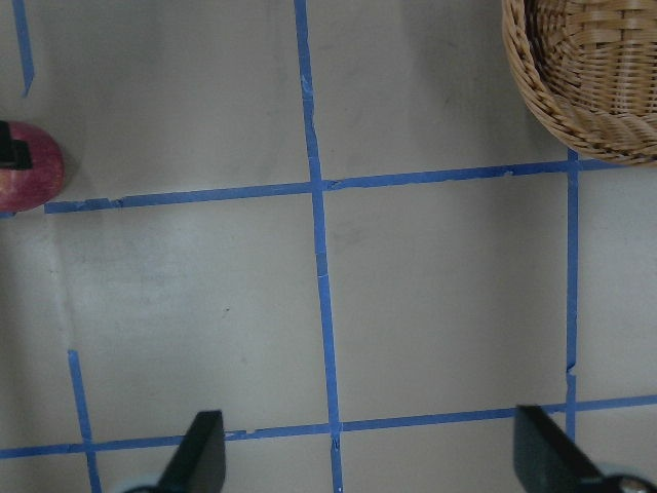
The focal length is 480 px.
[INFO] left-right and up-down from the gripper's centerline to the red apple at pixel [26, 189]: Left by 25.6 cm / up by 7.8 cm
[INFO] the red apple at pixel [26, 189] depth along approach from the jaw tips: 22.9 cm
